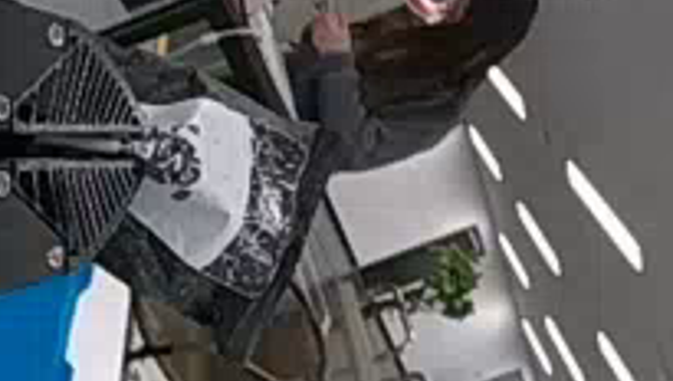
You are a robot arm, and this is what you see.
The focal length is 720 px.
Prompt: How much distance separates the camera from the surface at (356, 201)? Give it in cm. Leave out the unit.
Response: 1026.4

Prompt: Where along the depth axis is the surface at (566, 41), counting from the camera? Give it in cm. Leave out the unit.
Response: 505.3

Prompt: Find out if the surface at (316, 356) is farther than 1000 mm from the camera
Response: Yes.

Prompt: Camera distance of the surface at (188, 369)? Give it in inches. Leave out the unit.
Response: 72.4

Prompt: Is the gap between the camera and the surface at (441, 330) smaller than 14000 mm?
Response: Yes.

